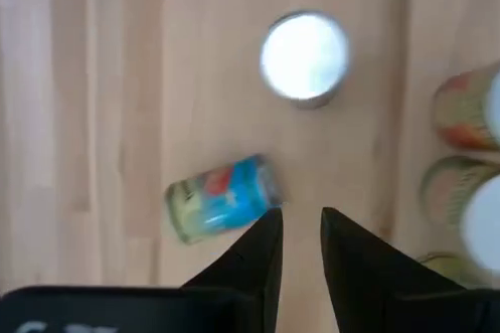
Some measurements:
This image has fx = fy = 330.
[INFO] lateral and vertical end effector move to the silver lid (cm; count right and up as positive): 2, 6
[INFO] the blue-labelled can sideways distance from gripper (cm; count right as positive): -6
